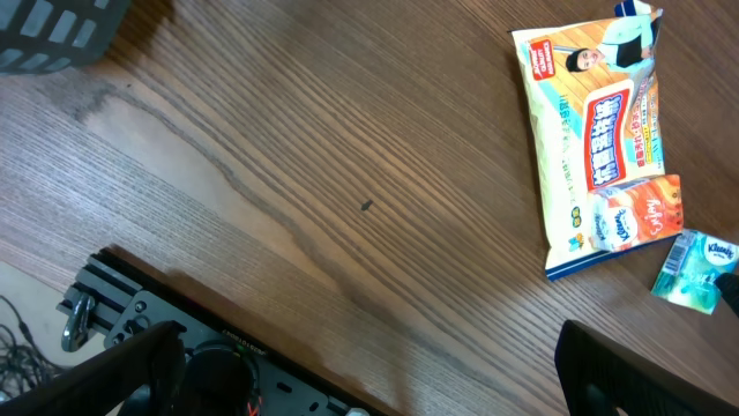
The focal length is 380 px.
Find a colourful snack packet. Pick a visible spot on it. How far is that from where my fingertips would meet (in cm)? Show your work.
Where the fingertips would meet: at (366, 341), depth ≈ 9.5 cm
Colourful snack packet: at (701, 258), depth ≈ 36.1 cm
Forward = object depth - fingertip depth = 36.1 - 9.5 = 26.6 cm
Right of the fingertips ≈ 32.3 cm
Down from the fingertips ≈ 1.4 cm
Distance = √(forward² + right² + down²) = √(26.6² + 32.3² + 1.4²) = 41.9 cm
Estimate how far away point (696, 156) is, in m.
0.364
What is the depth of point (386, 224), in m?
0.350
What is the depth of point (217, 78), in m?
0.313
